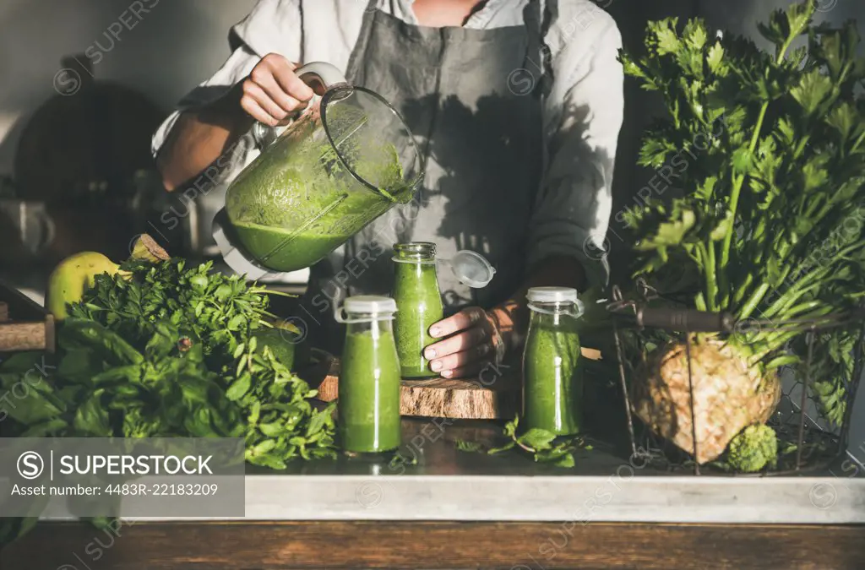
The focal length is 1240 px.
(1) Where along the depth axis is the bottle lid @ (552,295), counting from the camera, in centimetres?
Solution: ~130.9 centimetres
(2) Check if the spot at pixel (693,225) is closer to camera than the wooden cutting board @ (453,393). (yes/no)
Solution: yes
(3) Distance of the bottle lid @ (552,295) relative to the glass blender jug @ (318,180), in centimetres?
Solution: ~29.3 centimetres
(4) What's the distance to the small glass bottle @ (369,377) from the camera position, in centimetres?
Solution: ~128.4 centimetres
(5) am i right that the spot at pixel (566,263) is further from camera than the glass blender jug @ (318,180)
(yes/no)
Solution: yes
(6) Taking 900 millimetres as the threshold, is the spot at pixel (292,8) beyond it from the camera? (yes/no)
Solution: yes
